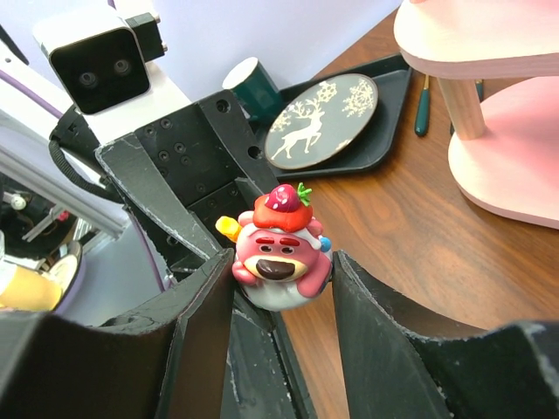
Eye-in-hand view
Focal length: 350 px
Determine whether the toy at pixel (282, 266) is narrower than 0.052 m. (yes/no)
Yes

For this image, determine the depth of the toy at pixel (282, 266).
Approx. 0.113 m

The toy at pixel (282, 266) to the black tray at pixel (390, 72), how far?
Approx. 0.547 m

